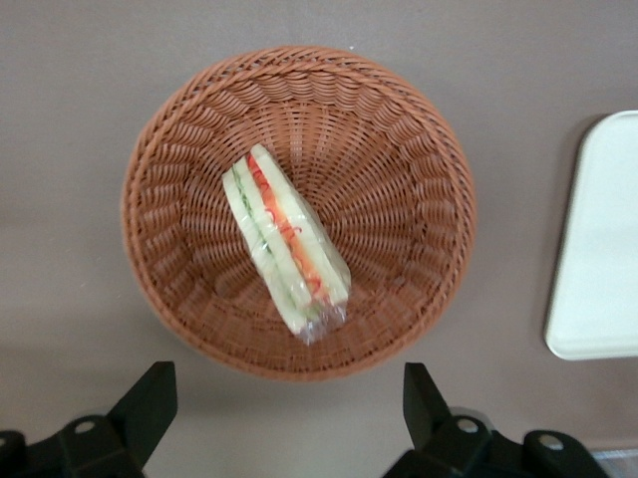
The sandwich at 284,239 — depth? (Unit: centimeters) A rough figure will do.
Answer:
28 centimeters.
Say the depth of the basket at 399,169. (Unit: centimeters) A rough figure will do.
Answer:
35 centimeters.
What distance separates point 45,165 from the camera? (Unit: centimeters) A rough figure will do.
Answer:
35 centimeters.
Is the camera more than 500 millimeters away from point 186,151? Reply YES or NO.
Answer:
NO.
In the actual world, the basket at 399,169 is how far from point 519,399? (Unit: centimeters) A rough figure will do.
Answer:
33 centimeters.
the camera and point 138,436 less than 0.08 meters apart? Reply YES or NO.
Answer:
NO.
